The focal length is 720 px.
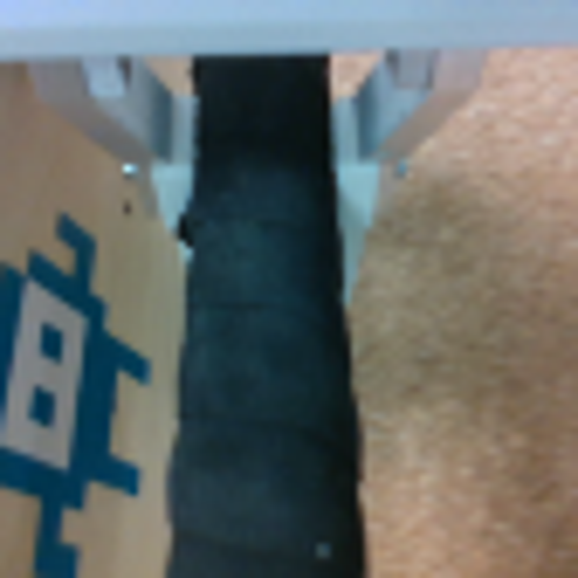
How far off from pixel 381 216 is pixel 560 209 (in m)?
0.066

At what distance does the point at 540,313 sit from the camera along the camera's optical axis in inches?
10.08

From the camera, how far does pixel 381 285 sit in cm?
27.6

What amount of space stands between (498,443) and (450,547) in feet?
0.125

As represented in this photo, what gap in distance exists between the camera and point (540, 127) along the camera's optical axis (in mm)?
277

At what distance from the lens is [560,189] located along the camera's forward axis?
0.872 feet

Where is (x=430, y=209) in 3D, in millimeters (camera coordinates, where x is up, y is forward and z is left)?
(31, 280, -52)

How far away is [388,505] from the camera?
25.4 cm

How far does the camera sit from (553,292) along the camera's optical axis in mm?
256

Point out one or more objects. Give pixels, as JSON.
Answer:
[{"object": "black bar handle", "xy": [271, 381]}]

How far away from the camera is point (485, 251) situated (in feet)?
0.881

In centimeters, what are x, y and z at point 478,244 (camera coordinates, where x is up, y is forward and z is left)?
(1.7, 27.0, -6.8)

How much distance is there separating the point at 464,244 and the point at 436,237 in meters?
0.011

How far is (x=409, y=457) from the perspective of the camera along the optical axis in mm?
256

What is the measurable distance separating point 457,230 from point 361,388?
7.0 centimetres
